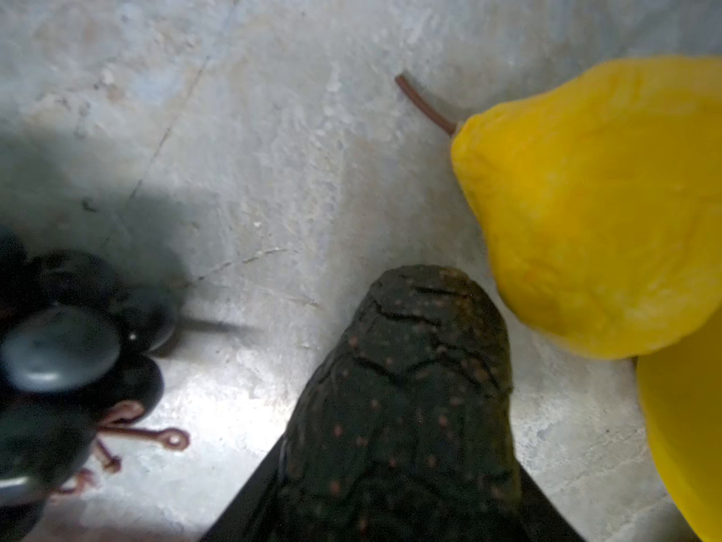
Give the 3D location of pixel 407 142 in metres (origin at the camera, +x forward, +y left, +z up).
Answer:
(0.088, -0.014, 0.035)

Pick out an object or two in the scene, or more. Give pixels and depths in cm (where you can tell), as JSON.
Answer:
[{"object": "yellow pear", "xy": [621, 201], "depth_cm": 4.3}, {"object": "dark speckled avocado", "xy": [409, 375]}]

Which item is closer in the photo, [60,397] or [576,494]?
[60,397]

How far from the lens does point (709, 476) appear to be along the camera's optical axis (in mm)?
66

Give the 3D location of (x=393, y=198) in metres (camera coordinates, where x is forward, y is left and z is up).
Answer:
(0.091, -0.010, 0.021)

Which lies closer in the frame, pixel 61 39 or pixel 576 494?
pixel 61 39

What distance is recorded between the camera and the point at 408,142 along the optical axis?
8.8cm

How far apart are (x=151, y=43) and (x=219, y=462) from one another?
0.404 feet

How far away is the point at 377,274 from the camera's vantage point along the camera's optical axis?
9.6cm

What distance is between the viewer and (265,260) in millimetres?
97

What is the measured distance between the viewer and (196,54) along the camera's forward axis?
0.281ft

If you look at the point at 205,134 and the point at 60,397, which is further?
the point at 205,134

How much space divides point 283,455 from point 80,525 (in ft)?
0.367

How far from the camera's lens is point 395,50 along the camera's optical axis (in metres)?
0.083

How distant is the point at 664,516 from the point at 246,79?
20.9cm

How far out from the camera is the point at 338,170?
0.296 ft

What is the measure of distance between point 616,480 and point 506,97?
5.39 inches

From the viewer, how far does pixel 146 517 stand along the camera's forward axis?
0.119 meters
